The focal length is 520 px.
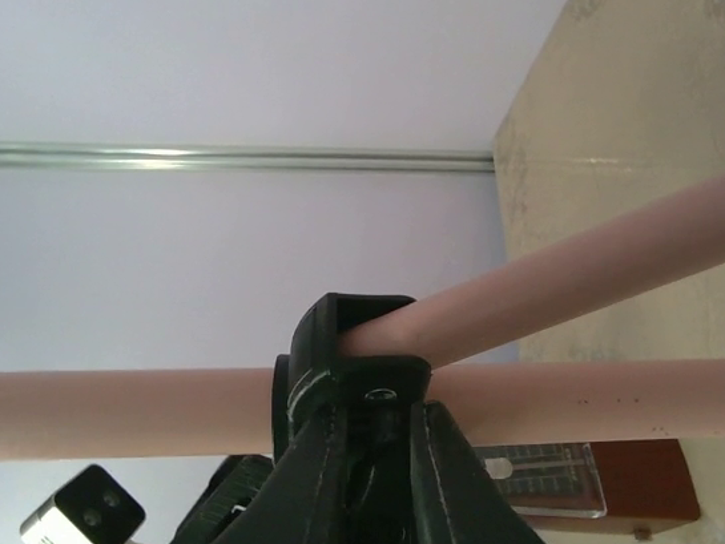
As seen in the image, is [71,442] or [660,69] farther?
[660,69]

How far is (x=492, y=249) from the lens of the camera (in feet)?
2.666

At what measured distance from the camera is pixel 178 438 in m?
0.109

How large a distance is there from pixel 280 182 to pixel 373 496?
77.3cm

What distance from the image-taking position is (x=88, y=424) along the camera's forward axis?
4.18 inches

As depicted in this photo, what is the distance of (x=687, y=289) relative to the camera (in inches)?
14.74

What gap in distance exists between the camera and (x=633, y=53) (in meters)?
0.433

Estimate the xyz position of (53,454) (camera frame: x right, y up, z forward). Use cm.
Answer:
(-6.3, -3.7, 10.8)

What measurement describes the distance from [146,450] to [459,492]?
0.242ft

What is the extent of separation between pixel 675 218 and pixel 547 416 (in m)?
0.053

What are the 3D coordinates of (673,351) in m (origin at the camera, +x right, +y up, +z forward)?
(0.239, -0.061, 0.392)

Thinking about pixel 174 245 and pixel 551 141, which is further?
pixel 174 245

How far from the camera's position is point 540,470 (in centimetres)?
39.4

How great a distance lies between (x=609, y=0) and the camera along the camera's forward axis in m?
0.467

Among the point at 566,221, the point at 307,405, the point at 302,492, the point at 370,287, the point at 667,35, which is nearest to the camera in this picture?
the point at 302,492

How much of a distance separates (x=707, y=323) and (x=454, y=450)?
0.363 metres

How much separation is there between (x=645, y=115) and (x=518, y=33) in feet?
0.795

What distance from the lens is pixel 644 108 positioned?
0.420m

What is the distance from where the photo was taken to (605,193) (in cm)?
48.4

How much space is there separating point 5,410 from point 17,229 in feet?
2.652

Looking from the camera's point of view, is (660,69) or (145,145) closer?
(660,69)

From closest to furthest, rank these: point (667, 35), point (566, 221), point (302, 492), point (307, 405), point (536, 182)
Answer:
point (302, 492) < point (307, 405) < point (667, 35) < point (566, 221) < point (536, 182)

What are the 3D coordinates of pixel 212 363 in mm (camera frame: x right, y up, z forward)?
(-209, -127, 735)
